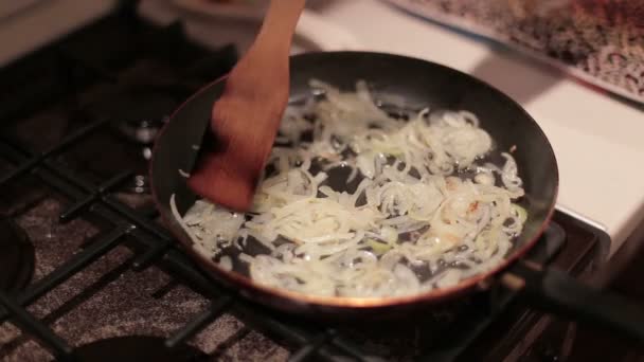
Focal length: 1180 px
physical length of the black pan interior: 9.9 inches.
